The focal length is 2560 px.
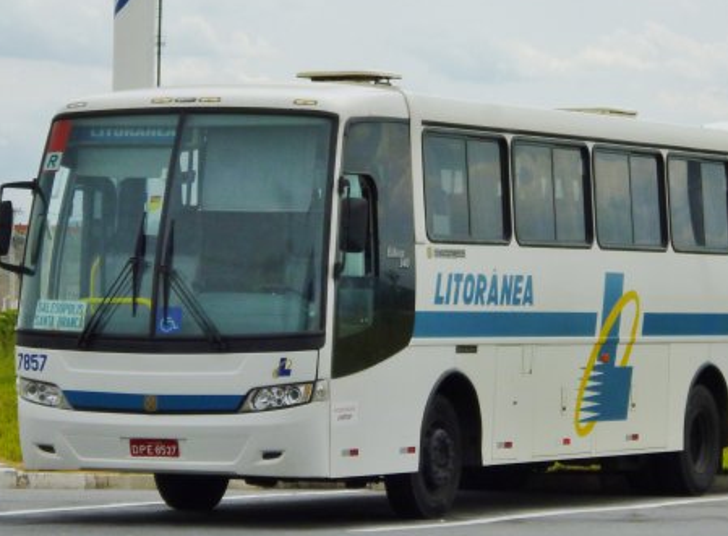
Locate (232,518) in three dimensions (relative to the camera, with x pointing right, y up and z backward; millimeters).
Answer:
(-1034, -1979, -20242)

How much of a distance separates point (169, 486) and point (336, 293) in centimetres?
301

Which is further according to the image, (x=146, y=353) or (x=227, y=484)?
(x=227, y=484)

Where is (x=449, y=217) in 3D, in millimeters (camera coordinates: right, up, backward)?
(690, 403, -20565)

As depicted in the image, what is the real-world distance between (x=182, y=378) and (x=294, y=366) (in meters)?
0.82

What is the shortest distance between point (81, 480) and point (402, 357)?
6.15 metres

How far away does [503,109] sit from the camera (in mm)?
21698

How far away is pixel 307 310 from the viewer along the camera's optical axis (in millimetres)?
18752

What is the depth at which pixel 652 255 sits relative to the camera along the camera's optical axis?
23.8 metres

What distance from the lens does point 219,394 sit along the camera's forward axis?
18.6 meters

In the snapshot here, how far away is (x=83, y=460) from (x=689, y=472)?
7696 millimetres

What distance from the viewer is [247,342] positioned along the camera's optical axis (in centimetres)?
1864

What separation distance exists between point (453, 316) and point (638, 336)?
3.65 metres

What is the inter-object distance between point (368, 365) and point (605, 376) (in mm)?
4372

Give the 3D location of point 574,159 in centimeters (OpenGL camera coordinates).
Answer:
(187, 96, -2271)

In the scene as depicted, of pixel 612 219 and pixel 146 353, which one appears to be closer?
pixel 146 353

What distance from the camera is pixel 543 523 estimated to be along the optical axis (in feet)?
64.5

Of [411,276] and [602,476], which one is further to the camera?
[602,476]

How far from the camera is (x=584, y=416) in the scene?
22721mm

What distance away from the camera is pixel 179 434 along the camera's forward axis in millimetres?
18627

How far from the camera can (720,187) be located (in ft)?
82.7
